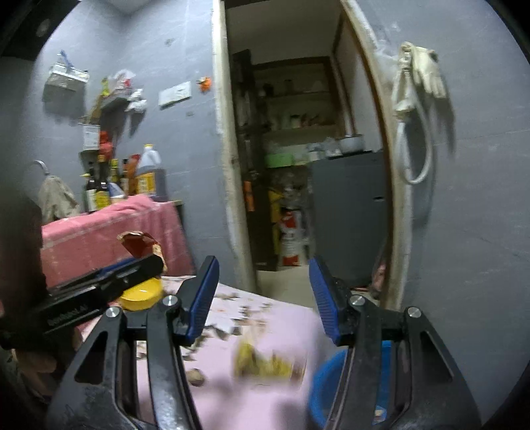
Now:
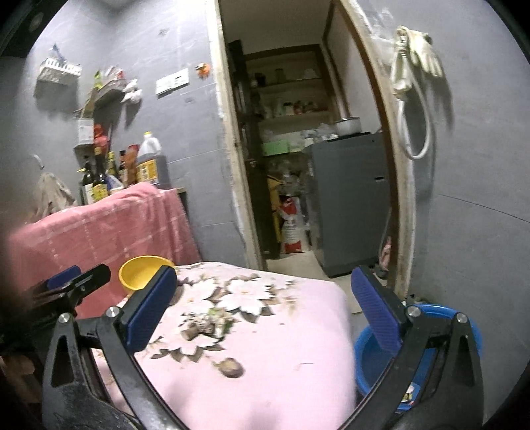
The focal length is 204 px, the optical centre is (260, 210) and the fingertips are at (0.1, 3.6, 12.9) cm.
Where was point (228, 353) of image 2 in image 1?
[196, 364]
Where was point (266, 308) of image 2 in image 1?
[238, 328]
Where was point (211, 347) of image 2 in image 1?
[184, 357]
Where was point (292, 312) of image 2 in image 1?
[261, 334]
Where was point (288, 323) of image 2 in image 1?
[255, 344]
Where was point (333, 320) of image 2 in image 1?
[298, 347]
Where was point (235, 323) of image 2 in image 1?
[208, 338]
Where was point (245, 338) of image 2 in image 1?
[214, 353]
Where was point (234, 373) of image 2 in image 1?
[197, 382]
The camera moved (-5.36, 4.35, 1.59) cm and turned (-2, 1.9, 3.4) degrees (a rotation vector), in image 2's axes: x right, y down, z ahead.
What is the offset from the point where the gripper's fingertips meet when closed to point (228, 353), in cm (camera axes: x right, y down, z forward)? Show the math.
Match in image 1: (196, 364)
Lens distortion: too large to triangulate
Depth by eye: about 25.7 cm
Right of the camera: about -5.1 cm
Down from the camera: about 22.3 cm
From the fingertips = (right, down, depth) - fingertips = (-5.1, 22.3, 25.7) - (0.1, 3.6, 12.9) = (-5.2, 18.7, 12.8) cm
Between the fingers? no
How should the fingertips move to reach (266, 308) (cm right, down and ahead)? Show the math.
Match in image 1: (238, 328)
Lens distortion: too large to triangulate
Depth by eye: about 34.6 cm
Right of the camera: about 1.1 cm
Down from the camera: about 18.2 cm
From the fingertips = (right, down, depth) - fingertips = (1.1, 18.2, 34.6) - (0.1, 3.6, 12.9) = (1.0, 14.6, 21.7) cm
Between the fingers? no
